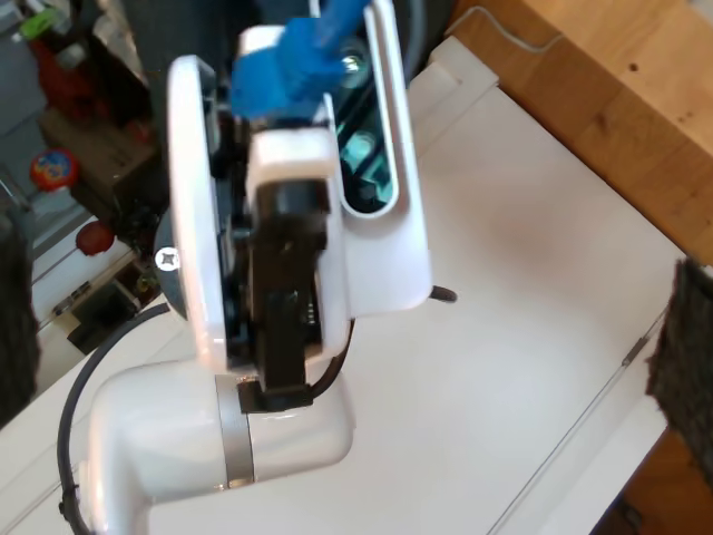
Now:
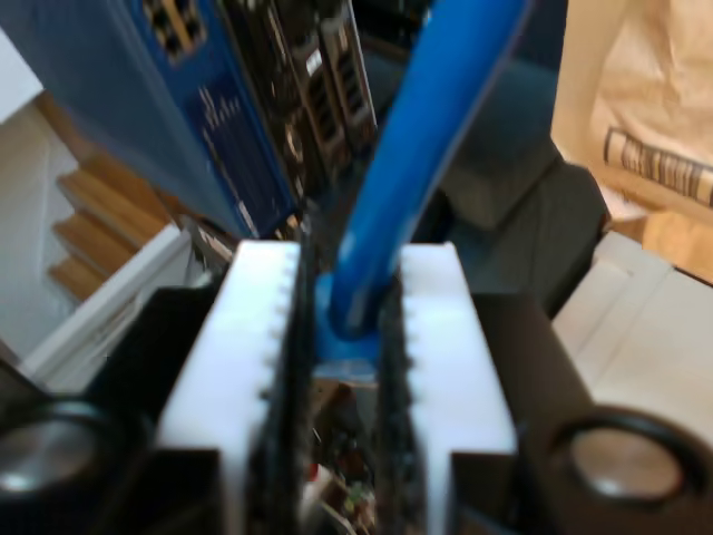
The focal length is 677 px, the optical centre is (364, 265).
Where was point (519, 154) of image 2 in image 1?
out of view
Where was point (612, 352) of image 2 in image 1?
[429, 155]
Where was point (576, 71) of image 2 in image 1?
out of view
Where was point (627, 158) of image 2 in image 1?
out of view
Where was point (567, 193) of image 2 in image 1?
out of view
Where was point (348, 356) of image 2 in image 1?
moved
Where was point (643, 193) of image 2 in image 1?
out of view
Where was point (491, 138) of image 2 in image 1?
out of view
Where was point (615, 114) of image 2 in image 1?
out of view
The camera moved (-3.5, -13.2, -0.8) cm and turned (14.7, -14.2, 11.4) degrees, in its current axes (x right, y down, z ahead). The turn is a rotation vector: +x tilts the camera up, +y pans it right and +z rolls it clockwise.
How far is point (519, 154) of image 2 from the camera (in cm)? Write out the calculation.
Same point in image 1: out of view, so can't triangulate
Estimated depth ≈ 89.6 cm
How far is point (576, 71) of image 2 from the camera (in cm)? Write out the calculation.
Same point in image 1: out of view, so can't triangulate
Estimated depth ≈ 41.2 cm
